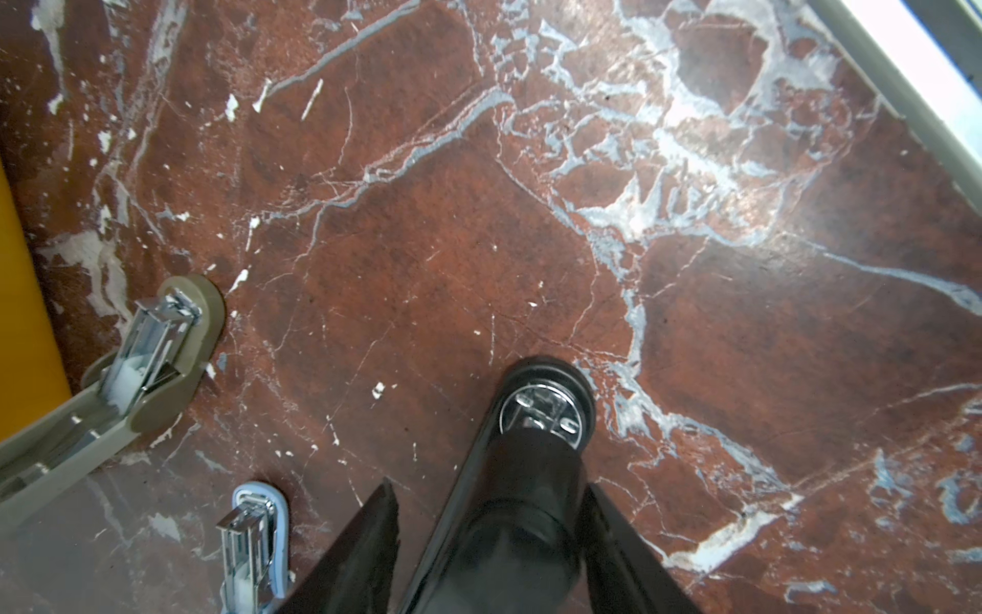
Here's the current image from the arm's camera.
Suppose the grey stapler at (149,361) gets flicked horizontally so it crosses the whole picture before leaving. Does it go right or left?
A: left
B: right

B

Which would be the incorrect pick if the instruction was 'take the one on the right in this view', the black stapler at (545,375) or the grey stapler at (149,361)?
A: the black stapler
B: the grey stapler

B

